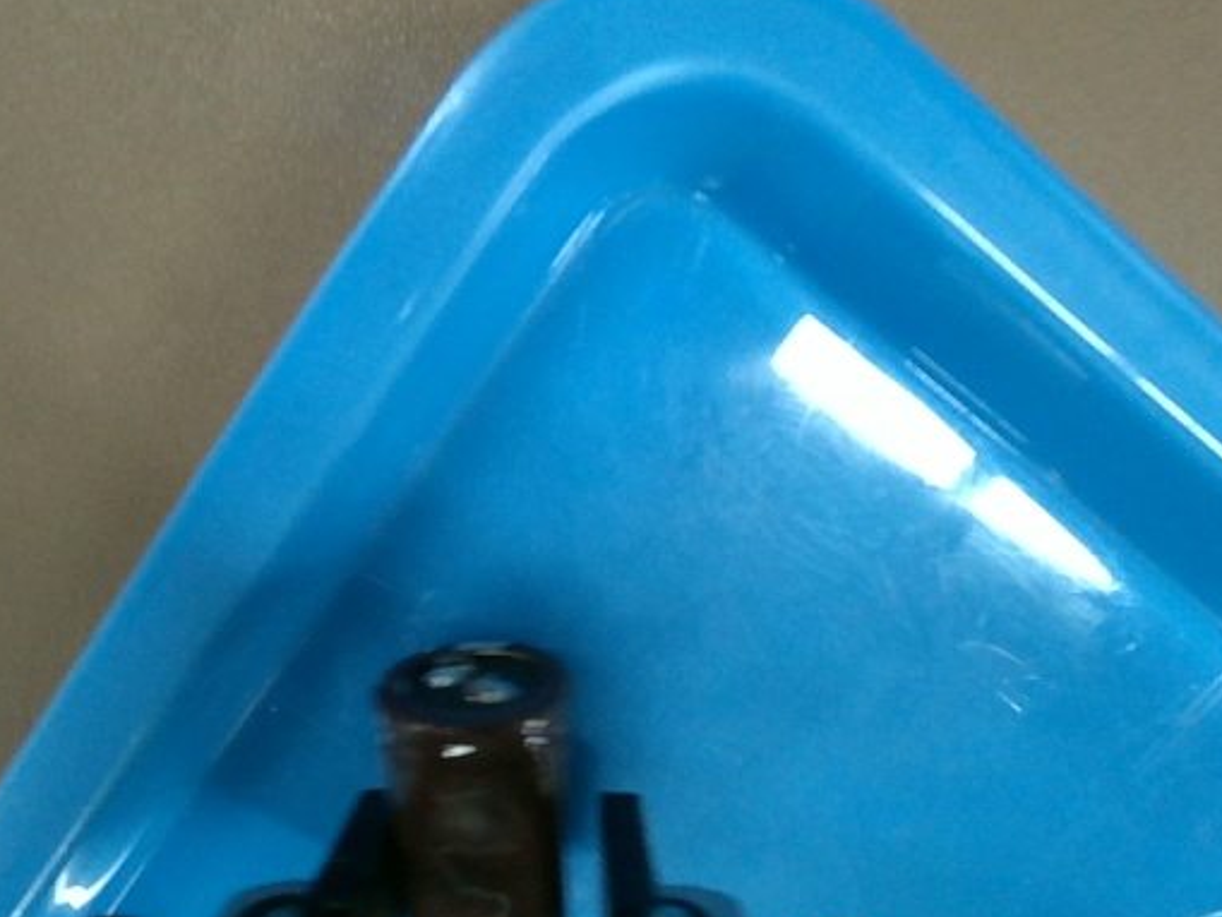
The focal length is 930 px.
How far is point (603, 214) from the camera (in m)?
0.134
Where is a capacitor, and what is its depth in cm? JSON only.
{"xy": [478, 865], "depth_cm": 13.7}
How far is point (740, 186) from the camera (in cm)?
12.6
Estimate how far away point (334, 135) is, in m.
0.134
